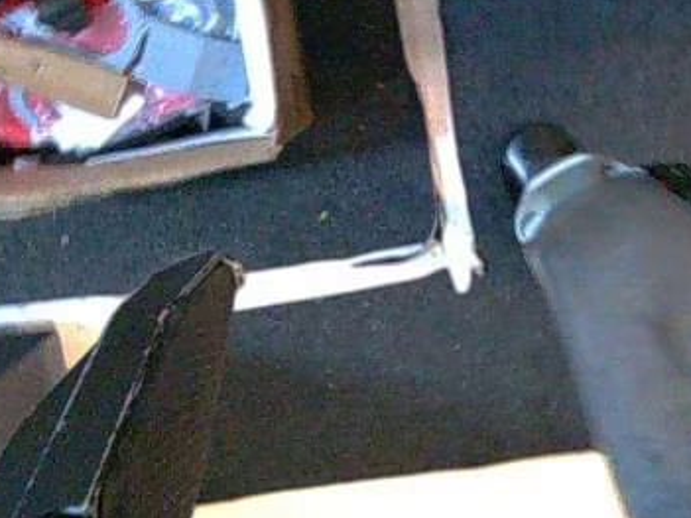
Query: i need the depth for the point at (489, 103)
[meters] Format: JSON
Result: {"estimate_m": 0.66}
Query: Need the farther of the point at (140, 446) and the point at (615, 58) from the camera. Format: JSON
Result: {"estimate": "point at (615, 58)"}
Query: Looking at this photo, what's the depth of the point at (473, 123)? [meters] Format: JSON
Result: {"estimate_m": 0.67}
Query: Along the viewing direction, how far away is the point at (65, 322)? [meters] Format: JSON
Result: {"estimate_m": 0.73}
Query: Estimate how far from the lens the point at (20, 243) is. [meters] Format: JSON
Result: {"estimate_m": 0.74}
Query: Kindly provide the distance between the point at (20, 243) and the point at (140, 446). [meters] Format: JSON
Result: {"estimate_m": 0.72}
